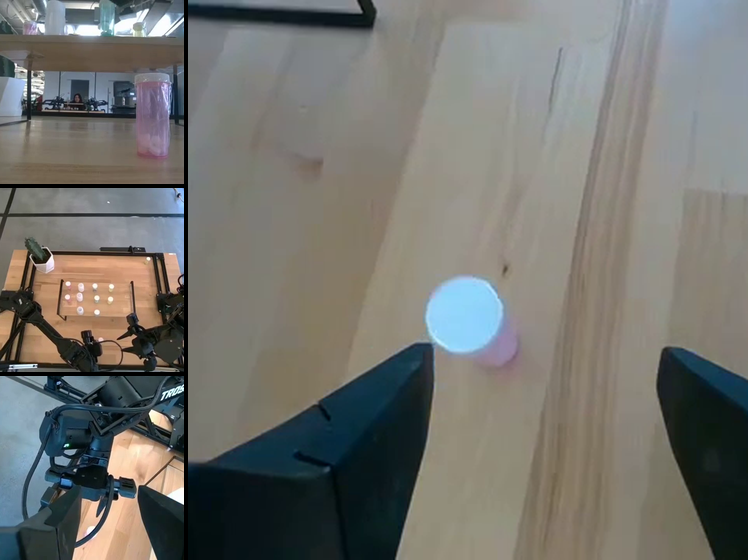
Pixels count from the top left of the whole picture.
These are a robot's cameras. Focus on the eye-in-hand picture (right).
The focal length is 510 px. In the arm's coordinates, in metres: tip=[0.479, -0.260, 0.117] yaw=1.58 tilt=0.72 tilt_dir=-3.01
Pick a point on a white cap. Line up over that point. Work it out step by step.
White cap: pixel (468, 317)
Going straight down, the gripper lands at: (557, 423)
Error right in the image ≈ -0.028 m
Error up in the image ≈ 0.029 m
Image right, in the arm's axes = (cos(yaw), sin(yaw)) = (cos(1.58), sin(1.58)) = (-0.009, 1.000)
Image up, in the arm's axes = (-sin(yaw), cos(yaw)) = (-1.000, -0.009)
Move = error right × image right + error up × image up = -0.028 × (-0.009, 1.000) + 0.029 × (-1.000, -0.009) = (-0.029, -0.028) m
Goal = tip + move = (0.479, -0.260) + (-0.029, -0.028) = (0.450, -0.288) m
Length of the move = √((-0.029)² + (-0.028)²) = 0.040 m
Already lined up (within 0.02 m)? 0.040 ≥ 0.02, so no
